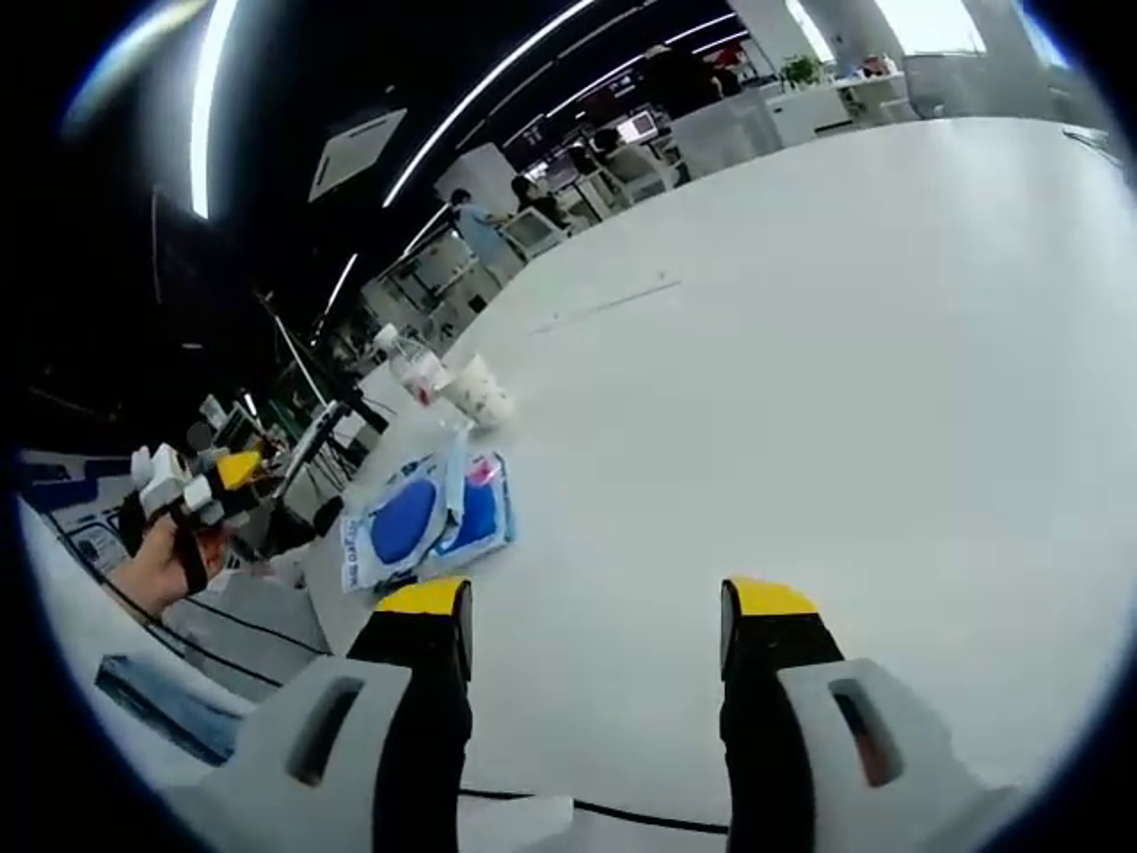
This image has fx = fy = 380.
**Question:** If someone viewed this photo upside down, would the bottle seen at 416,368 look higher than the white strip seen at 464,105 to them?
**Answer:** Yes

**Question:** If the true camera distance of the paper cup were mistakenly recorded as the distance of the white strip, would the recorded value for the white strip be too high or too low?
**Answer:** Too low

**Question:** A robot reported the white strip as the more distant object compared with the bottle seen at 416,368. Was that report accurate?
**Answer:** Yes

